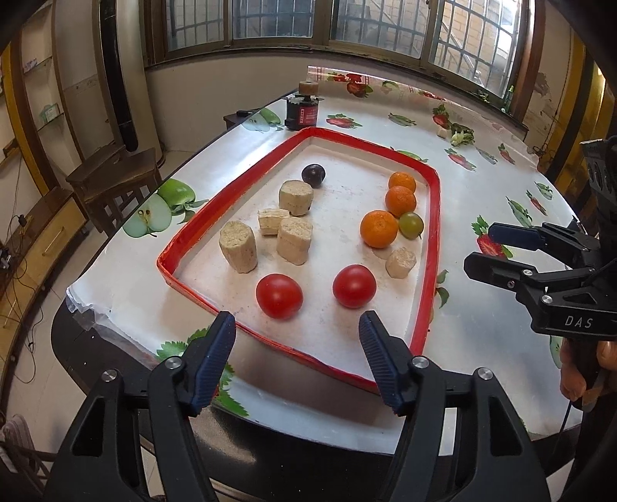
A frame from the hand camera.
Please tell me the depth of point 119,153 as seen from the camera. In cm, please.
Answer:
100.9 cm.
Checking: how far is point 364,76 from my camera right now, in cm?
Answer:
47.2 cm.
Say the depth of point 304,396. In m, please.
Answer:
0.137 m.
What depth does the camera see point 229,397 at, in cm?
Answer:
12.4 cm.
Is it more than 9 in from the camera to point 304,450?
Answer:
No.
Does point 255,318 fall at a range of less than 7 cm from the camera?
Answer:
No.
